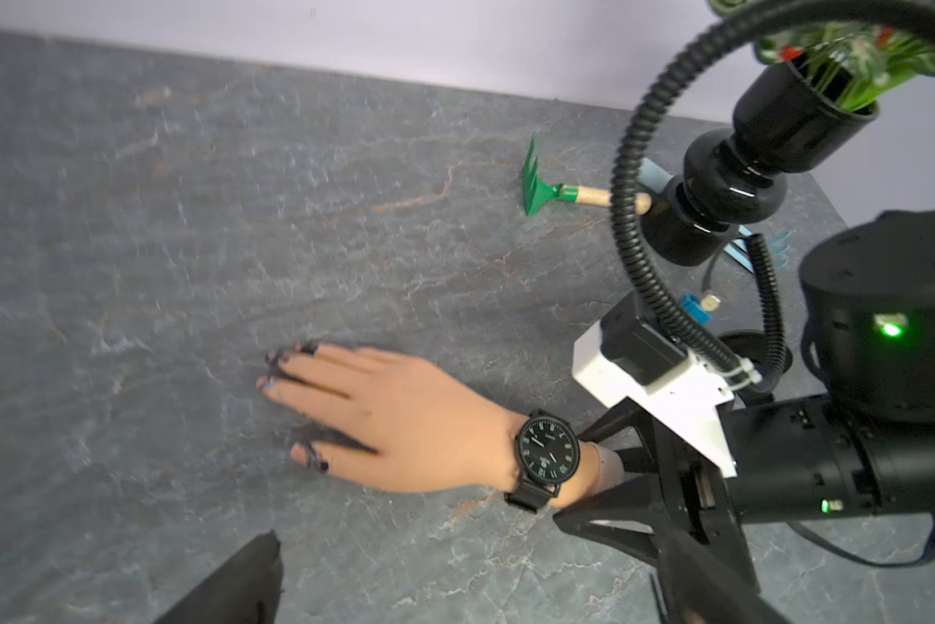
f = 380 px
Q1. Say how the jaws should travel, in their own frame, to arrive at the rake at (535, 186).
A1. Right by 3.1 in / up by 1.5 in / forward by 14.7 in

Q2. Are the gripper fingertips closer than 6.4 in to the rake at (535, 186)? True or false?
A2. False

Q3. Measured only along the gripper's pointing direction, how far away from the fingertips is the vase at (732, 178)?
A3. 12.9 in

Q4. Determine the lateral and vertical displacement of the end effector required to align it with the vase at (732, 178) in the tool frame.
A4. Right by 10.1 in / up by 2.0 in

